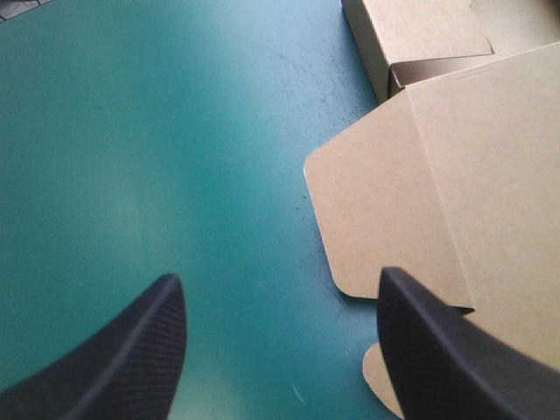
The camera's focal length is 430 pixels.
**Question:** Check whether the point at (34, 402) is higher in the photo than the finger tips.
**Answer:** No.

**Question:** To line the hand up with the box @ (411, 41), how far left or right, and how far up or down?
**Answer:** Needs 111 mm right and 58 mm up to point at the box @ (411, 41).

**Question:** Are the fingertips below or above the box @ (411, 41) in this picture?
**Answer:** In the picture, the fingertips are below the box @ (411, 41).

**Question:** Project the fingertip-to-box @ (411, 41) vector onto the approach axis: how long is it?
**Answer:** Roughly 272 mm ahead of the tips.

